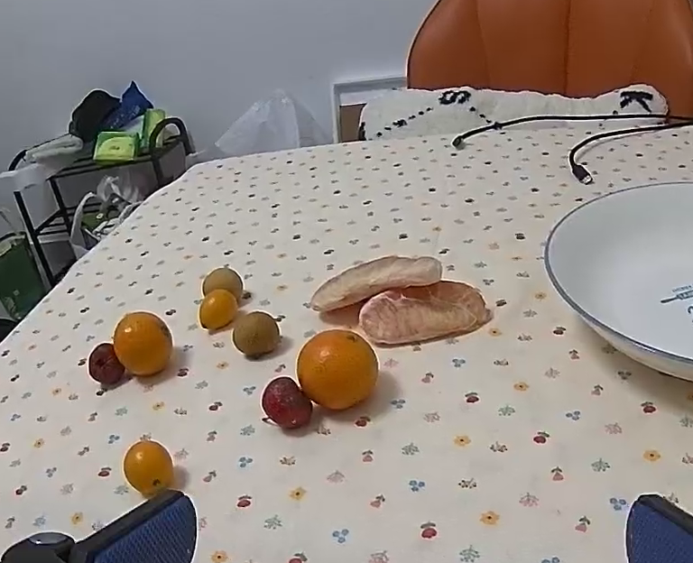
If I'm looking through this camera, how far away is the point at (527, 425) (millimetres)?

The point at (527, 425) sits about 311 millimetres away.

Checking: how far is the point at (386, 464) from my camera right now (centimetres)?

It's roughly 30.7 centimetres from the lens.

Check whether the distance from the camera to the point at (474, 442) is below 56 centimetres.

yes

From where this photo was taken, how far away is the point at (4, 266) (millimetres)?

That's 2118 millimetres.

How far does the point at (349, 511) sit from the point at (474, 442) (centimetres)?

Looks like 6.8 centimetres.

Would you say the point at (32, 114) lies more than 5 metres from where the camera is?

no

